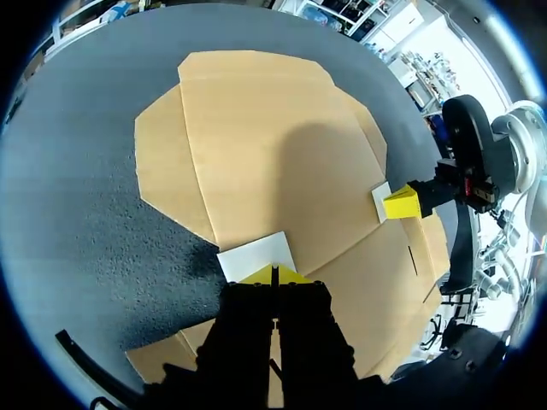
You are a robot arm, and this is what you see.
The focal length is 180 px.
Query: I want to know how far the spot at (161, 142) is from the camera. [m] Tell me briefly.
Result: The spot at (161, 142) lies at roughly 0.094 metres from the camera.
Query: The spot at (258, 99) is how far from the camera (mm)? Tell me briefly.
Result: The camera sees the spot at (258, 99) at a depth of 132 millimetres.
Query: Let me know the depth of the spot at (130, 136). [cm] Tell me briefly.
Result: Relative to the camera, the spot at (130, 136) sits at a depth of 8.8 centimetres.
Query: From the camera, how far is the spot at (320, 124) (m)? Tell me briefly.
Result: The spot at (320, 124) is at a depth of 0.151 metres.
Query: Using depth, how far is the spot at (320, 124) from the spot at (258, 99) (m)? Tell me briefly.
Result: The spot at (258, 99) lies at a distance from the spot at (320, 124) of about 0.060 metres.
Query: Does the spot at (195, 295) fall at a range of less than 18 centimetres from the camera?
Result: yes
